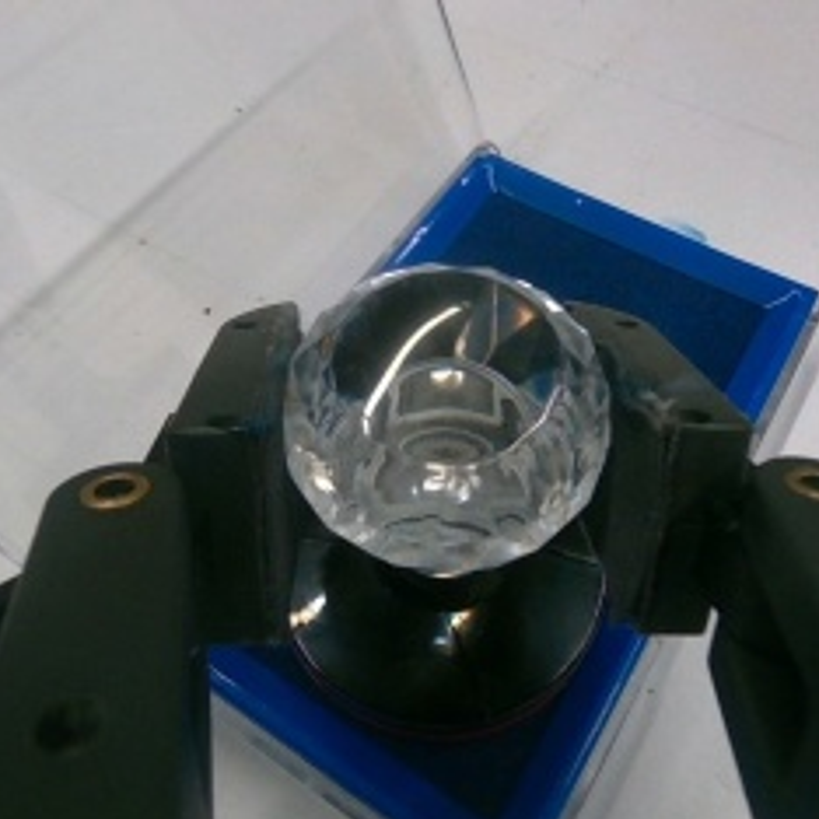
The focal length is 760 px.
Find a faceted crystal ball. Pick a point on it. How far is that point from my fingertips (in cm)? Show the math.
Where the fingertips would meet: at (426, 388), depth ~ 10.8 cm
Faceted crystal ball: at (446, 400), depth ~ 8.9 cm
Ahead = object depth - fingertip depth = 8.9 - 10.8 = -1.9 cm
Right of the fingertips ~ 0.1 cm
Down from the fingertips ~ 0.2 cm
Distance = sqrt(ahead**2 + right**2 + down**2) = sqrt((-1.9)**2 + 0.1**2 + 0.2**2) = 1.9 cm
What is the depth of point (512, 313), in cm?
9.1
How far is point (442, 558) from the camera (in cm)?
8.5
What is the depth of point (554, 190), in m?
0.177
